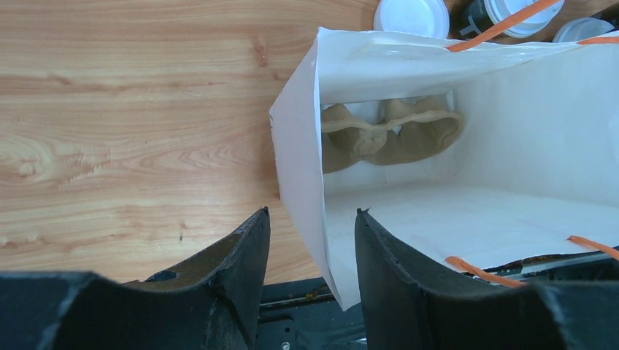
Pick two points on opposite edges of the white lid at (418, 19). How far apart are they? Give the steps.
Real size ≈ 9.3 cm
Edge pixels: (374, 19), (448, 19)
Size in pixels = 448 − 374 = 74 px
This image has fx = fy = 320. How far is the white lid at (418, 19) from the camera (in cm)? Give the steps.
Depth = focal length × real size ÷ size in pixels = 320 × 9.3 ÷ 74 = 40.2 cm
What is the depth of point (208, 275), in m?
0.072
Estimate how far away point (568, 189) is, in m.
0.235
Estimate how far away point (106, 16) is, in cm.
33.4
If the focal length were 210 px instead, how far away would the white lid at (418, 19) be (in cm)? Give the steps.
Depth = focal length × real size ÷ size in pixels = 210 × 9.3 ÷ 74 = 26.4 cm
